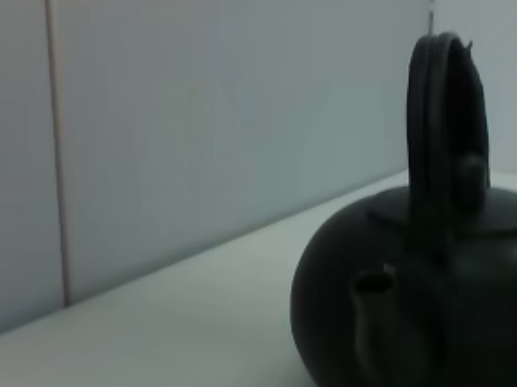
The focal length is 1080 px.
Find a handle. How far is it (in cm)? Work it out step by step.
Location: (443, 121)
Edges: (445, 32), (450, 229)
Apparent span = √((450 − 445)² + (229 − 32)²) = 197 px
Actual span ≈ 7.4 cm
Depth = focal length × actual span / apparent span = 1080 × 7.4 / 197 = 40.6 cm
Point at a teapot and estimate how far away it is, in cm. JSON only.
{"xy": [461, 316], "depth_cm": 39.2}
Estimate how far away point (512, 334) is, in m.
0.395
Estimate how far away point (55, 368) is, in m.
0.506
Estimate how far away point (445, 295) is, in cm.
39.2
